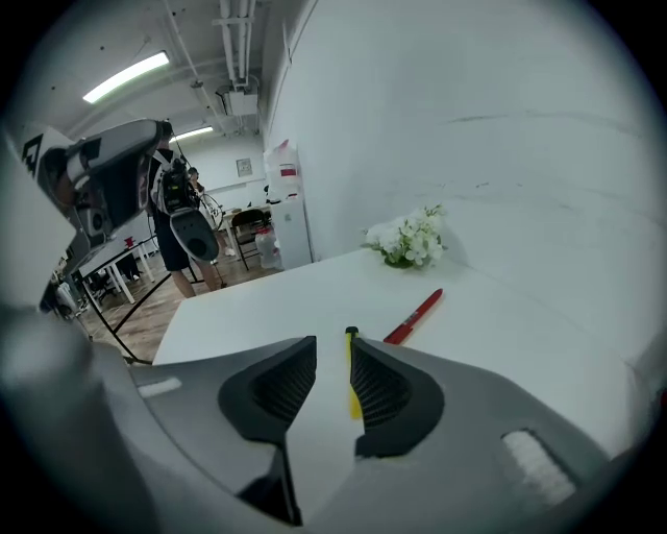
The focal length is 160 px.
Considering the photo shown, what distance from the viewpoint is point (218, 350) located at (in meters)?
0.170

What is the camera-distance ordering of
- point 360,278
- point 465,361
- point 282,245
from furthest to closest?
point 282,245
point 360,278
point 465,361

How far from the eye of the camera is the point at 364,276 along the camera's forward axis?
0.992 ft

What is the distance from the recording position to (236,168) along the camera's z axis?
154.00 inches

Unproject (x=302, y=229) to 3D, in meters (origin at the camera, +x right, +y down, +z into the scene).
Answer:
(-0.281, -0.299, 1.397)

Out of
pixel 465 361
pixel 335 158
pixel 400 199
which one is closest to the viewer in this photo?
pixel 465 361

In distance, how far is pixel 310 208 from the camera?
47.38 inches

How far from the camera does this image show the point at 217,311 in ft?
0.789

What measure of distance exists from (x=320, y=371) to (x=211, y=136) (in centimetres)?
604.4

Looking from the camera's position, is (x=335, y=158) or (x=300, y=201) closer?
(x=335, y=158)

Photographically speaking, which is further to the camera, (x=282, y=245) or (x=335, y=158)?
(x=282, y=245)

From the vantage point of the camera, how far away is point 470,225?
25.6 cm

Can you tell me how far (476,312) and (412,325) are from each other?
4.46 inches

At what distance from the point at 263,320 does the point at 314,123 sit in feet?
3.424

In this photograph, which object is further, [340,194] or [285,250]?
[285,250]

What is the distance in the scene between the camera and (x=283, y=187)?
3.996 ft

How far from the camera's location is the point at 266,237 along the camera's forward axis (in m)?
1.853

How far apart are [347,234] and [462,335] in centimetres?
65.4

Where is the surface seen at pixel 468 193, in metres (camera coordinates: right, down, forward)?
(0.267, -0.137, 0.240)

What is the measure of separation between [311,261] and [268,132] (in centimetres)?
285.5

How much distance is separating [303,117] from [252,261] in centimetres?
210.4

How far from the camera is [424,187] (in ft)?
1.078

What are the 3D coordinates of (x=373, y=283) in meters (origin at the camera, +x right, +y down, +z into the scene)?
(0.073, 0.037, 0.281)
